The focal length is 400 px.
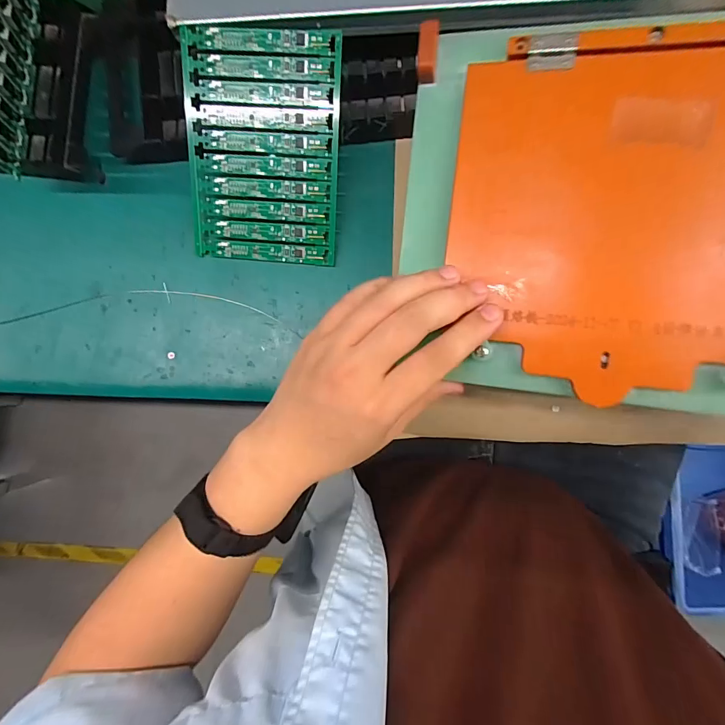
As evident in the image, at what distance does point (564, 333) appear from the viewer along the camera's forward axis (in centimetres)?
23.9

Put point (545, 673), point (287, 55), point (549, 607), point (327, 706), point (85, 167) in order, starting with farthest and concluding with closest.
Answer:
point (85, 167), point (287, 55), point (549, 607), point (545, 673), point (327, 706)

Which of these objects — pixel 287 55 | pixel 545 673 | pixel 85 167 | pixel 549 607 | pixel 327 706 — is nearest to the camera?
pixel 327 706

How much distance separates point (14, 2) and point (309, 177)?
23.9 cm

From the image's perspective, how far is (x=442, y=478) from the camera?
15.12 inches

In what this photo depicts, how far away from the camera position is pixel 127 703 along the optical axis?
0.24 metres

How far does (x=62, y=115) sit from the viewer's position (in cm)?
33.2

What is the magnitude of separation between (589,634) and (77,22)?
1.909ft

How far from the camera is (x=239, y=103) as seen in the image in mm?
307

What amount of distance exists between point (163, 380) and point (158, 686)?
0.720 feet

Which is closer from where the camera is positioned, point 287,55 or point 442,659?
point 442,659

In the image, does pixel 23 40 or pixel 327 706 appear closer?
pixel 327 706

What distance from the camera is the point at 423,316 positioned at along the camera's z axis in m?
0.22

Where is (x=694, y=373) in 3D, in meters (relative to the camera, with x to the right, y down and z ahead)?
(0.187, 0.006, 0.226)

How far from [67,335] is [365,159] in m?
0.30

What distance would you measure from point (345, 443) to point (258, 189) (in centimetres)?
22.0

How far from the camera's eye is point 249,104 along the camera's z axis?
307 millimetres

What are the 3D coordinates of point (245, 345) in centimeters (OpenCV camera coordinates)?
(-10.2, -1.5, 34.9)

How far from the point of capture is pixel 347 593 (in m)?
0.23

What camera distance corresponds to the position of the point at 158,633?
281 mm

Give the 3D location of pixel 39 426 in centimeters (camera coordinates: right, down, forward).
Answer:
(-97.5, 19.2, 121.1)

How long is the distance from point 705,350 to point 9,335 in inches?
20.24

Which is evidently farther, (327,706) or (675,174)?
(675,174)
